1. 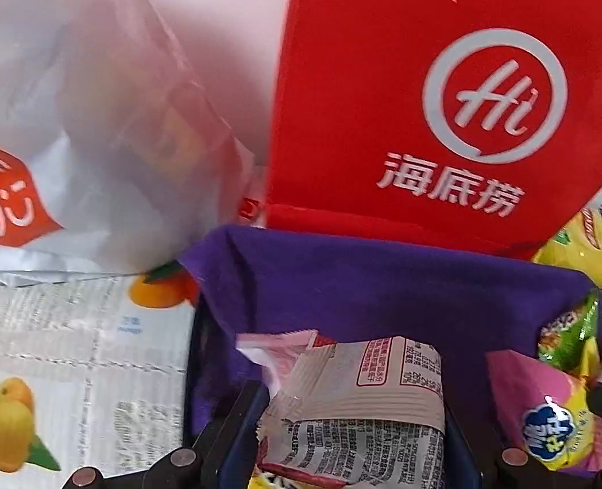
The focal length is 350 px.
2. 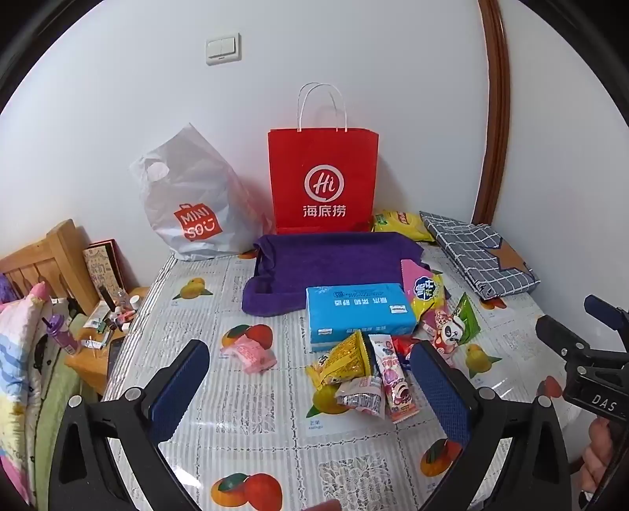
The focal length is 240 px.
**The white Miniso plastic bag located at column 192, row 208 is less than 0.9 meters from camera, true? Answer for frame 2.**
Yes

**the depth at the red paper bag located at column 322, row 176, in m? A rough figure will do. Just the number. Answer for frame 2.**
0.48

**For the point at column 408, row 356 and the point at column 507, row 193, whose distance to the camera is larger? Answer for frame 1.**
point at column 507, row 193

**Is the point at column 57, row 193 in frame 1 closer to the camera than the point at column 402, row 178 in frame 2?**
Yes

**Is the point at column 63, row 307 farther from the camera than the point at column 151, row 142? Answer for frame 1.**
Yes

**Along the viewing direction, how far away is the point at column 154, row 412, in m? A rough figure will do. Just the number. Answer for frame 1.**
0.18

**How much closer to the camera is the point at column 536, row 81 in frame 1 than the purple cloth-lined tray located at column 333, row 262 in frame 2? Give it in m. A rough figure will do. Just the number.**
0.38

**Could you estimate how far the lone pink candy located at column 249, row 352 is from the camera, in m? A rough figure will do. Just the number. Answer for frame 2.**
0.31

